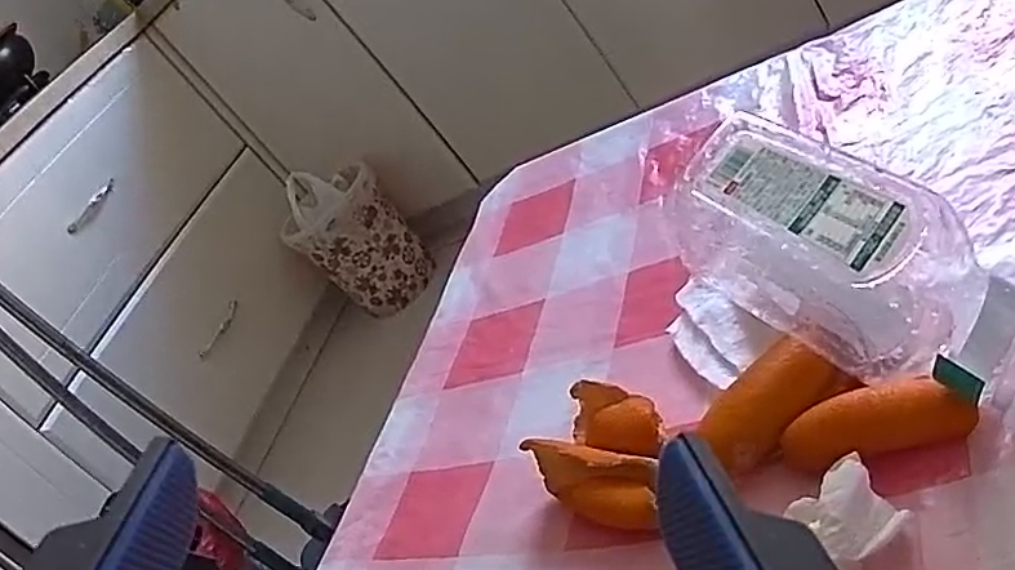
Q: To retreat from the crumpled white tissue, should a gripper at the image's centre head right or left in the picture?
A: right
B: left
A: B
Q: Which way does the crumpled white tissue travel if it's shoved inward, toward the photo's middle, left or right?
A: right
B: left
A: B
